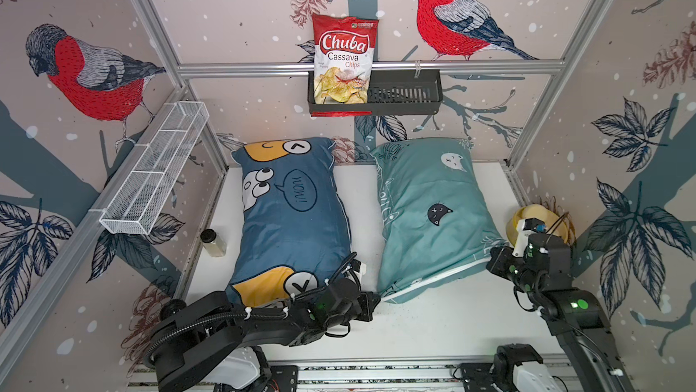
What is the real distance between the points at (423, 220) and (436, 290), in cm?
21.8
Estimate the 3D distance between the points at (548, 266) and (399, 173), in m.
0.557
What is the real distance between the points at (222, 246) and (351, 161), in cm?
59.3
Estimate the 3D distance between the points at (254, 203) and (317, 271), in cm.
29.5
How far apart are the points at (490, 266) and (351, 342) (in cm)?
42.2
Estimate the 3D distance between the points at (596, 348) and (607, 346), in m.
0.021
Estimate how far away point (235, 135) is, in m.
1.186
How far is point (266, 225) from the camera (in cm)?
87.9
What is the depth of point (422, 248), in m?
0.832
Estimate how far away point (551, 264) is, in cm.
53.0
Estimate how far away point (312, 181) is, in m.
0.996
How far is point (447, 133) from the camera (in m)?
1.194
